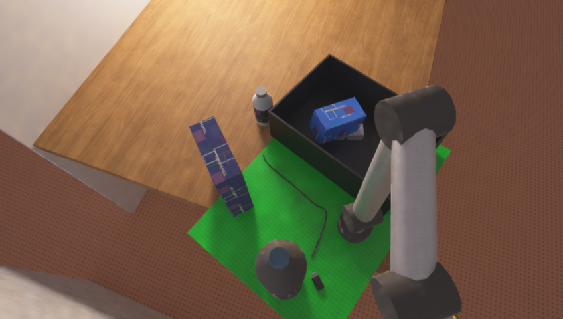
| viewer distance to the bottle at (261, 106) | 84.4 cm |
| the box at (222, 165) depth estimate | 62.7 cm |
| proximity winner the plug at (317, 282) vs the point at (372, 123) | The plug at (317, 282) |
| the point at (204, 266) distance to camera | 139.3 cm |
| more distant: the point at (558, 209) or the point at (396, 306) | The point at (558, 209) |
| depth at the point at (388, 228) | 77.8 cm |
| closest to lens, the point at (222, 61) or the point at (427, 152) | The point at (427, 152) |
| the bottle at (261, 106) / the point at (204, 266) distance | 87.8 cm |
